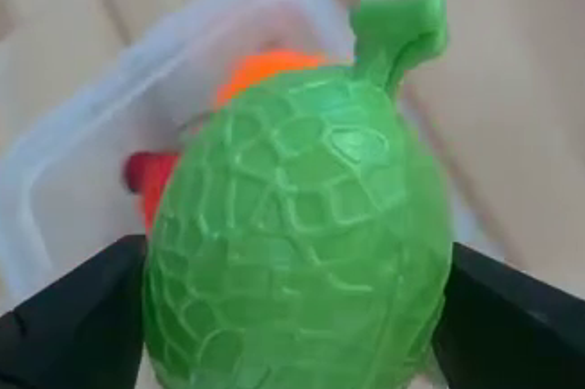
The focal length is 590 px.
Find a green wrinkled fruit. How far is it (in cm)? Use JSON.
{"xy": [300, 255], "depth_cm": 7.7}
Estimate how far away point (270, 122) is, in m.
0.084
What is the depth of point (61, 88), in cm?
31.5
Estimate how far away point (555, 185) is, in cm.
22.3
